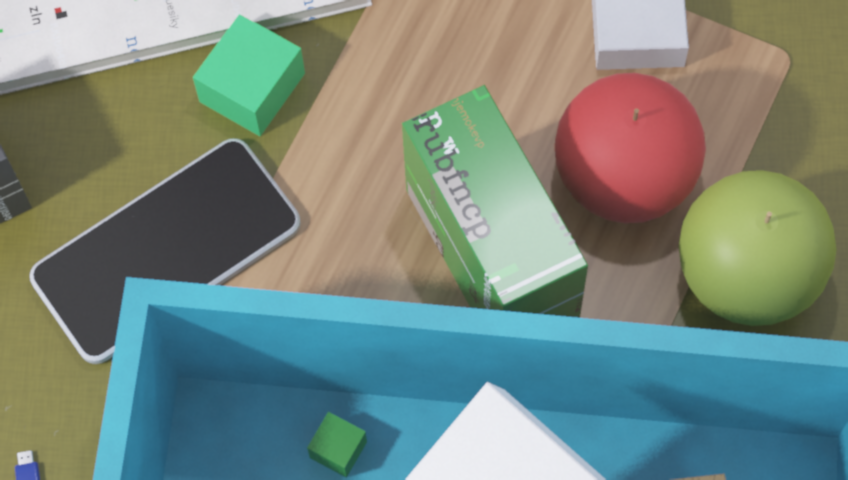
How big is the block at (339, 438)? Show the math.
Actual size ≈ 2.6 cm
Opposite edges: (325, 466), (348, 423)
Apparent size = sqrt((348 - 325)^2 + (466 - 423)^2) = 49 px
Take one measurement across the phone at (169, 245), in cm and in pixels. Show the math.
Actual size ≈ 14.1 cm
Opposite edges: (58, 320), (271, 178)
Apparent size = sqrt((271 - 58)^2 + (320 - 178)^2) = 256 px
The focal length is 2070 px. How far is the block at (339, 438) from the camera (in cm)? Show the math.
Distance from the camera = focal length * actual size / apparent size = 2070 * 2.6 / 49 = 109.8 cm
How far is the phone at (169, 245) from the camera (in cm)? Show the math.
Distance from the camera = focal length * actual size / apparent size = 2070 * 14.1 / 256 = 114.0 cm
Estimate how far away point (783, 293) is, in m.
1.071
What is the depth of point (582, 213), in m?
1.154
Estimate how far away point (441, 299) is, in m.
1.137
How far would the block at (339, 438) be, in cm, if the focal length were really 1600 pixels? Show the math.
Distance from the camera = focal length * actual size / apparent size = 1600 * 2.6 / 49 = 84.9 cm
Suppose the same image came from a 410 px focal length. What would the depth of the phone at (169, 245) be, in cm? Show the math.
Distance from the camera = focal length * actual size / apparent size = 410 * 14.1 / 256 = 22.6 cm
